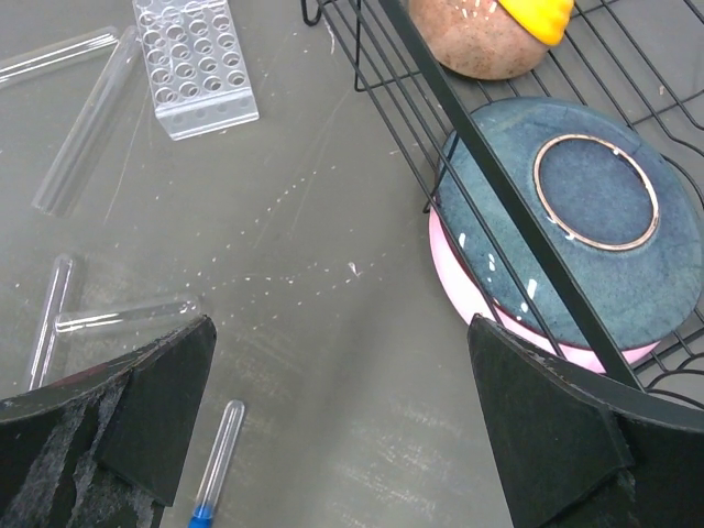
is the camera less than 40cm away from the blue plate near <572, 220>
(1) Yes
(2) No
(1)
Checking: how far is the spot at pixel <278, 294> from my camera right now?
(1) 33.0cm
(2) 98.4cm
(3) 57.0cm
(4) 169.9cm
(1)
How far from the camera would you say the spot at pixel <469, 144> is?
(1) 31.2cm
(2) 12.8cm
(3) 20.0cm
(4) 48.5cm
(3)
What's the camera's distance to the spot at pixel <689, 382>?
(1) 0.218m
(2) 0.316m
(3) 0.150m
(2)
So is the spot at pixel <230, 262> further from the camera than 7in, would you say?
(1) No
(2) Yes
(2)
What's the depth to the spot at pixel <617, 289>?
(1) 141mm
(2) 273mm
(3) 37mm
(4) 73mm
(2)
